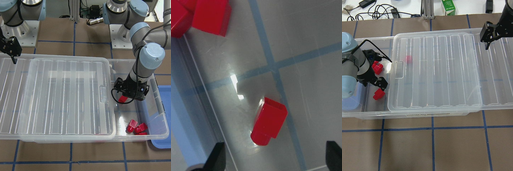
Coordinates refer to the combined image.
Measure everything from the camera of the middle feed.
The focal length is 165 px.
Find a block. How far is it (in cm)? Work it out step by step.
Pixel: (269, 123)
Edge pixels: (255, 118), (280, 128)
Apparent size = √((280 - 255)² + (128 - 118)²) = 27 px
True size ≈ 3.3 cm
Distance from the camera = focal length × true size / apparent size = 165 × 3.3 / 27 = 20.2 cm
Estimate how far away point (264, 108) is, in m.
0.201
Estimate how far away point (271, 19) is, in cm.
21.2
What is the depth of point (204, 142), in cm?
21.9
